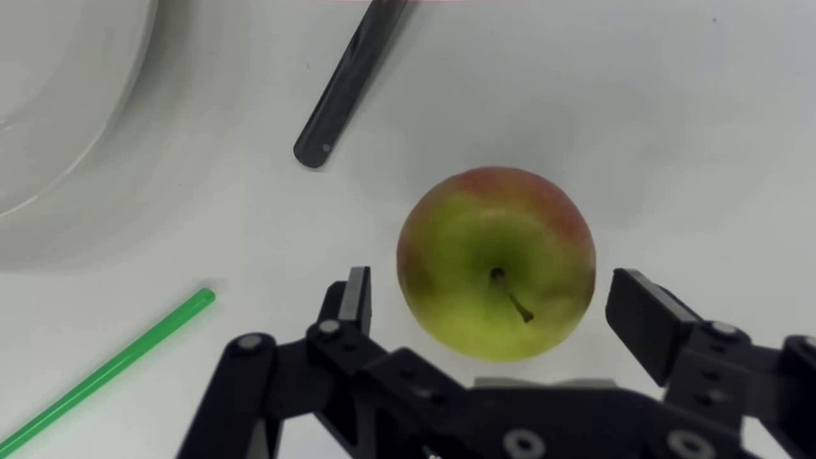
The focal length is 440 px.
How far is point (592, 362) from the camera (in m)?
0.20
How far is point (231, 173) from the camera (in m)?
0.20
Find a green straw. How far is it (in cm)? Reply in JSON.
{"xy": [202, 298], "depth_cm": 20.9}
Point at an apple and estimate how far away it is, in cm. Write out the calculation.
Position in the image: (497, 249)
Edge pixels: (397, 263), (595, 263)
Size in the image = 595 - 397 = 198 px
Real size ≈ 6.4 cm
Depth = focal length · real size / size in the image = 440 · 6.4 / 198 = 14.2 cm
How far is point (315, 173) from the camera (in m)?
0.20
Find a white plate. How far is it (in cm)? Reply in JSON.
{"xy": [72, 40], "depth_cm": 19.4}
